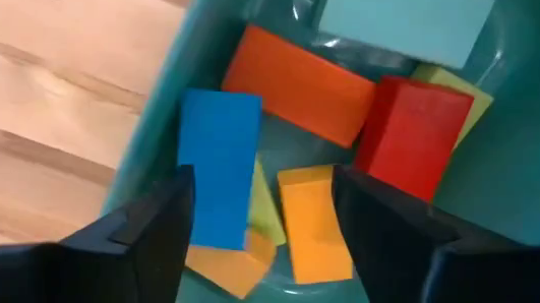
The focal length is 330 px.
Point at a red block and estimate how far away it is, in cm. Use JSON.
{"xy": [420, 110], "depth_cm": 12.6}
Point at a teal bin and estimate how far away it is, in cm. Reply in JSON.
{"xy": [497, 187], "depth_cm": 13.6}
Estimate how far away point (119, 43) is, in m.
0.150
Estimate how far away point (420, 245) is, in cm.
6.3
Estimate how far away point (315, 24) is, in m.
0.134
